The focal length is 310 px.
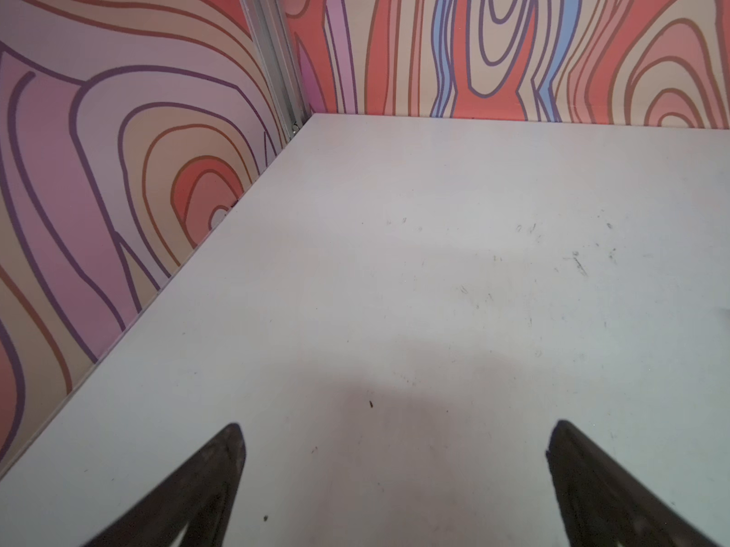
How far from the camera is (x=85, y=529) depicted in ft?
0.533

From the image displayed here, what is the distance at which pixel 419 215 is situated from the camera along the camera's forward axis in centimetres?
26.7

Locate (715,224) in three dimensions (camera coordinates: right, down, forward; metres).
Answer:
(0.272, -0.035, 0.211)

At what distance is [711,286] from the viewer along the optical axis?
0.180 metres

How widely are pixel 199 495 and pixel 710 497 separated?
20.1 centimetres

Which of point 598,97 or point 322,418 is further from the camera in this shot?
point 598,97

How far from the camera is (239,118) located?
37.5cm

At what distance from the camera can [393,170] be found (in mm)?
318

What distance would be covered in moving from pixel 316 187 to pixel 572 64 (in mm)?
317

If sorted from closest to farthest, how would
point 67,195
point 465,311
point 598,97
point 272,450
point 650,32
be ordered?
point 272,450
point 465,311
point 67,195
point 650,32
point 598,97

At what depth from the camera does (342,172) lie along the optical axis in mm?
327

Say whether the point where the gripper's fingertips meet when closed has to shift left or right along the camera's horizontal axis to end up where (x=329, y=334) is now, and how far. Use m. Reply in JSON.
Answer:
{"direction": "left", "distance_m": 0.031}

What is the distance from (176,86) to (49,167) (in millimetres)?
127

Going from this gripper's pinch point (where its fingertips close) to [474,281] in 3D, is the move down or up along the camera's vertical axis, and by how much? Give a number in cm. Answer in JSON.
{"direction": "up", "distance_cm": 4.4}

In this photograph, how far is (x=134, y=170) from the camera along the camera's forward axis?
0.915 ft

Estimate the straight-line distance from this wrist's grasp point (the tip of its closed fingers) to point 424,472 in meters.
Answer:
0.071

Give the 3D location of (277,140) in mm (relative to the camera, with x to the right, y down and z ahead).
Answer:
(-119, -174, 441)

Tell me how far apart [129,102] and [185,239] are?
0.114 meters

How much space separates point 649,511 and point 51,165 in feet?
1.132

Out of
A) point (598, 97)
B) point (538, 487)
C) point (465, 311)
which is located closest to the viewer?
point (538, 487)

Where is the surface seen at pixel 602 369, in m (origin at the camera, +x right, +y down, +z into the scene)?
(0.135, 0.051, 0.161)

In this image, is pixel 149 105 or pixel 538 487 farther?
pixel 149 105

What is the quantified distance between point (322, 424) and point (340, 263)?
0.112 m

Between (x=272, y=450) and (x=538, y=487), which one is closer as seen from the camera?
(x=538, y=487)

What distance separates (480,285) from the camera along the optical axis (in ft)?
0.692

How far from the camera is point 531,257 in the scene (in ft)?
0.718

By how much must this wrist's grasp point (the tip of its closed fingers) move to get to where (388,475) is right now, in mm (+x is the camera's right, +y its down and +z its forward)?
(4, 43, 57)
